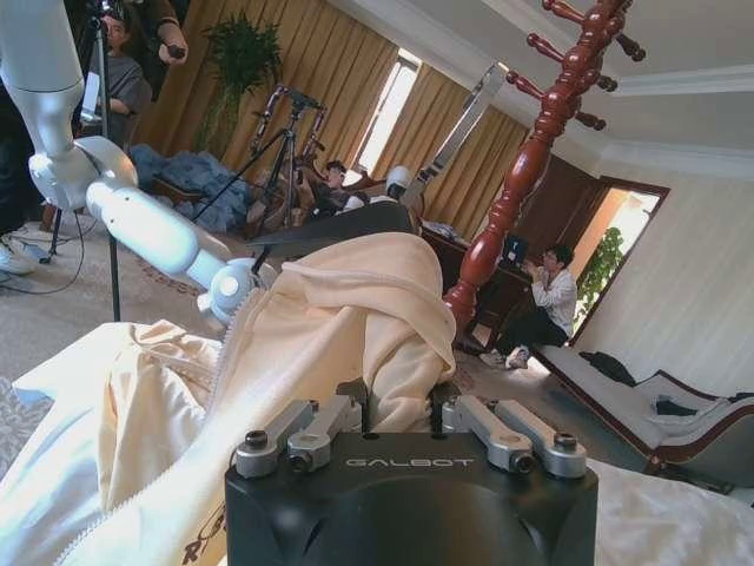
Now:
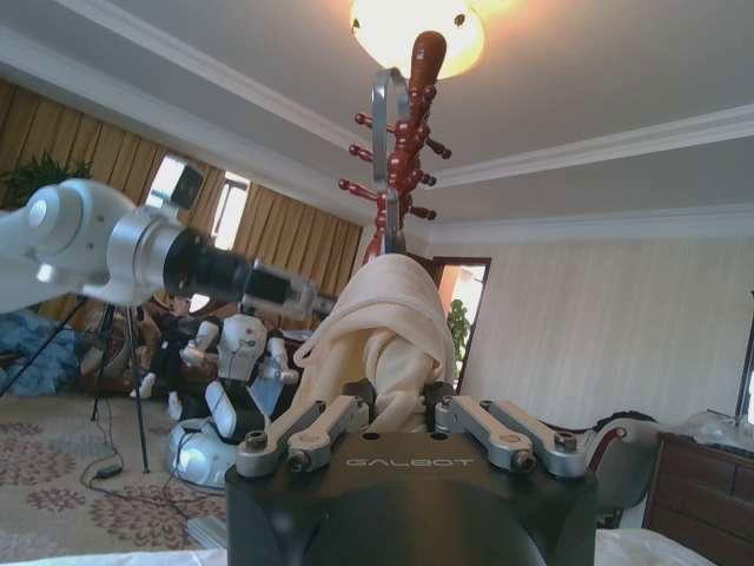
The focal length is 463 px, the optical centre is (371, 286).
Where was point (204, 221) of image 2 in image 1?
[370, 97]
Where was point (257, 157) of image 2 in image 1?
[434, 35]
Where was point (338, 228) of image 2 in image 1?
[504, 124]
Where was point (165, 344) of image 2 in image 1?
[316, 211]
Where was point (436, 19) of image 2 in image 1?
out of view
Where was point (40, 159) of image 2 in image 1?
[237, 17]
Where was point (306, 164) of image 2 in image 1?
[484, 49]
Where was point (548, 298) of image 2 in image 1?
[727, 248]
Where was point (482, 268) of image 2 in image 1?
[655, 198]
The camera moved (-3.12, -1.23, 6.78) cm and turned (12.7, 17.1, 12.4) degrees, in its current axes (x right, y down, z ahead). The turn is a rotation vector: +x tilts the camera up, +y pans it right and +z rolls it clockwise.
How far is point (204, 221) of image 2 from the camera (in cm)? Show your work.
In image 1: (370, 97)
Lens distortion: small
With the camera's turn undone = (370, 97) rotated by (-12.7, -17.1, -12.4) degrees = (202, 221)
Shift in x = 202 - 204 = -2 px, too small to triangulate
Estimated depth ~ 504.4 cm
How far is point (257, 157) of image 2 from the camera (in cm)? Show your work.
In image 1: (434, 35)
Lens distortion: small
With the camera's turn undone = (434, 35) rotated by (-12.7, -17.1, -12.4) degrees = (255, 159)
Shift in x = 255 - 257 = -2 px, too small to triangulate
Estimated depth ~ 457.1 cm
